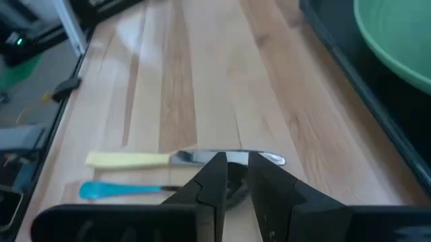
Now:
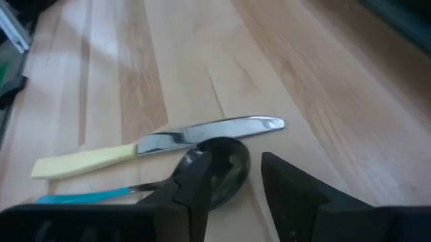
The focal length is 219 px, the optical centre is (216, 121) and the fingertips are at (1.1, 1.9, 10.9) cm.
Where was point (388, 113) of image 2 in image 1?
[360, 170]
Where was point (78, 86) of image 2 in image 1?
[125, 97]
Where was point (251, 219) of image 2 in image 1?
[250, 227]
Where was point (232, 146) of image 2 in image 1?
[244, 171]
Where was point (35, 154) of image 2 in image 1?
[85, 145]
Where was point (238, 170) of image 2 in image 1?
[245, 190]
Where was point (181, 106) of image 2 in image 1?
[209, 133]
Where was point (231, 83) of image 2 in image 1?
[251, 123]
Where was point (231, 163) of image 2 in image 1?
[242, 182]
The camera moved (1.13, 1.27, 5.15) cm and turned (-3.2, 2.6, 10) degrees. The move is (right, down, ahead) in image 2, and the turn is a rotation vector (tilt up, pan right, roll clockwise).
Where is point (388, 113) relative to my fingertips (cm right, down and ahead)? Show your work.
In image 1: (360, 170)
Lens distortion: small
Without the rotation = (360, 170) rotated by (3.2, -2.6, -10) degrees = (350, 132)
Shift in x = 350 − 388 = -38 px
Pixels from centre = 350 − 216 = 134 px
Depth = (focal length × move right − pixels from centre × move ahead) / shift = (219 × 1.13 − 134 × 5.15) / (-38) = (247.47 − 690.1) / (-38) = -442.63 / (-38) = 11.6 cm
Right of the camera = (x − centre x) × depth / focal length = (388 − 216) × 11.6 / 219 = 9.1 cm
Down from the camera = (y − centre y) × depth / focal length = (113 − 121) × 11.6 / 219 = -0.4 cm
Offset = (right, down, depth) − fingertips = (9.1, -0.4, 11.6) − (1.1, 1.9, 10.9) = (8.0, -2.3, 0.7) cm
Between the fingers? no
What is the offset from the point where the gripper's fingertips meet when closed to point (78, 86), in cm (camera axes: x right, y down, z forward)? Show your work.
In image 1: (125, 97)
Lens distortion: small
Without the rotation = (125, 97) rotated by (3.2, -2.6, -10) degrees = (109, 102)
Shift in x = 109 − 78 = 31 px
Pixels from centre = 109 − 216 = -107 px
Depth = (focal length × move right − pixels from centre × move ahead) / shift = (219 × 1.13 − (-107) × 5.15) / 31 = (247.47 − (-551.05)) / 31 = 798.52 / 31 = 25.8 cm
Right of the camera ≈ -16.5 cm
Down from the camera ≈ -4.2 cm
Offset = (right, down, depth) − fingertips = (-16.5, -4.2, 25.8) − (1.1, 1.9, 10.9) = (-17.6, -6.1, 14.9) cm
Between the fingers? no
